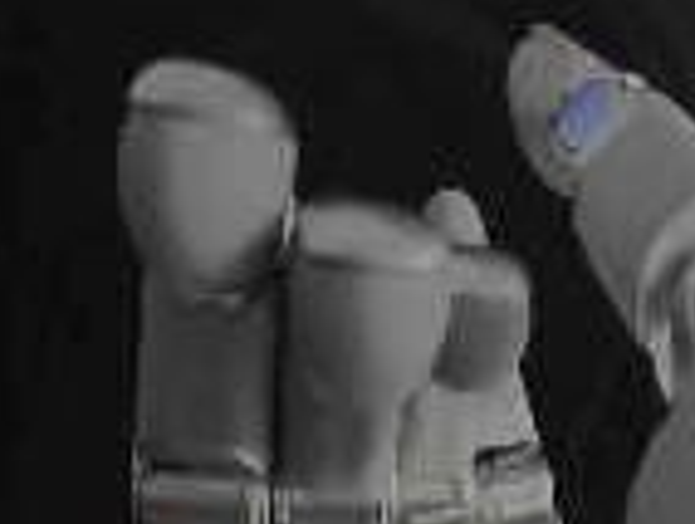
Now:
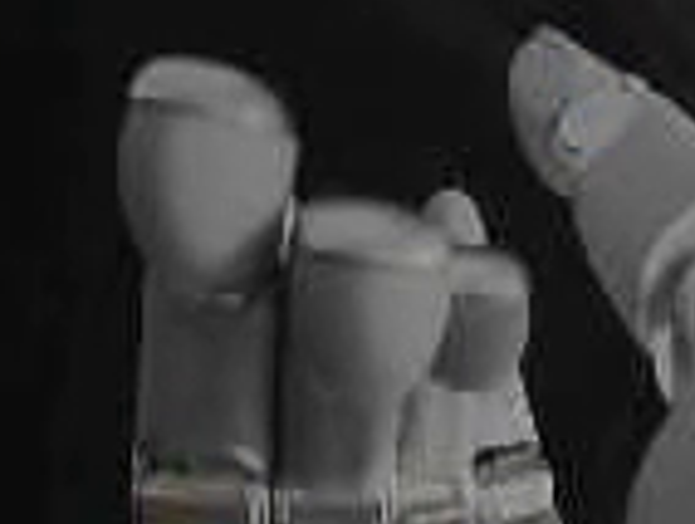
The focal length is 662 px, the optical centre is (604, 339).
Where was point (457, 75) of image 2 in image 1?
[426, 59]
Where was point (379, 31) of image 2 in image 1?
[347, 14]
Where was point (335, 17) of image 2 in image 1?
out of view
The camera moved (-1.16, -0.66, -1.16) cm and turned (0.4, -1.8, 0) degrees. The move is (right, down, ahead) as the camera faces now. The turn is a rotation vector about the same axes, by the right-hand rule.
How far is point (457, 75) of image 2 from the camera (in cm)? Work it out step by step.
Same point in image 1: (426, 59)
Lens distortion: too large to triangulate
Depth by eye: about 82.6 cm
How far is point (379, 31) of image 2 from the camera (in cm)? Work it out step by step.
Same point in image 1: (347, 14)
Lens distortion: too large to triangulate
Depth by eye: about 77.4 cm
